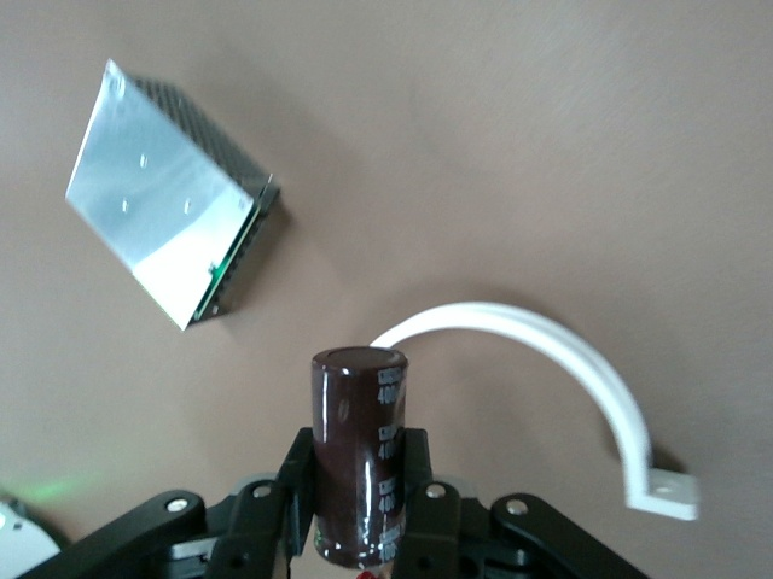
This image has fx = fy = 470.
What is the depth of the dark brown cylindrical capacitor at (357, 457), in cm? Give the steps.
Physical span ≈ 2.6 cm
Edges: (317, 457), (402, 457)
Span in the image = 402 − 317 = 85 px
Distance = focal length × physical span / span in the image = 470 × 2.6 / 85 = 14.4 cm
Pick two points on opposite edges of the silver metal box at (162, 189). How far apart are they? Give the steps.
Physical span ≈ 10.2 cm
Edges: (110, 246), (218, 129)
Span in the image = √((218 − 110)² + (246 − 129)²) = 159 px
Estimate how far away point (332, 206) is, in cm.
26.9
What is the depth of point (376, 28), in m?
0.239
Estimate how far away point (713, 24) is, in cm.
18.3
